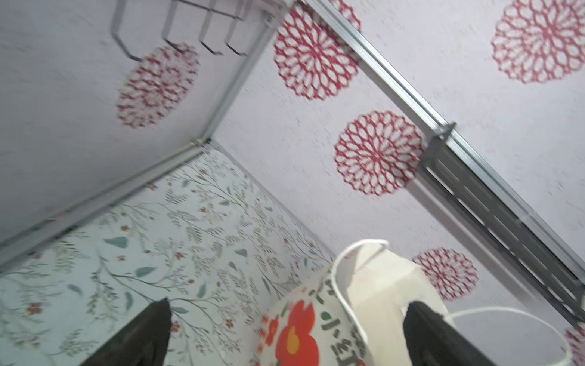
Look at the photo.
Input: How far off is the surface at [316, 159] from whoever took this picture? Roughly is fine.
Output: Relative to the camera, the surface at [316, 159] sits at a depth of 27 in.
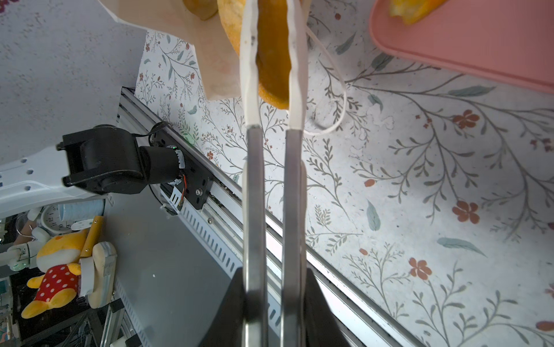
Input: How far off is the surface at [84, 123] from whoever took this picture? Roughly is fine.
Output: Relative to the camera, the surface at [84, 123] sits at a depth of 19 in.
